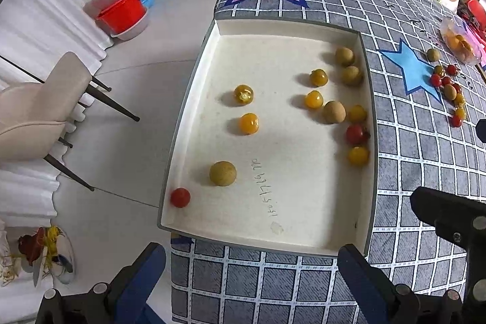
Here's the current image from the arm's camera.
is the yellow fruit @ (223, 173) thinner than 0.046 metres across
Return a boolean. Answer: true
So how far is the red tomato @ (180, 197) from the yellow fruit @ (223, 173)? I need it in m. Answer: 0.054
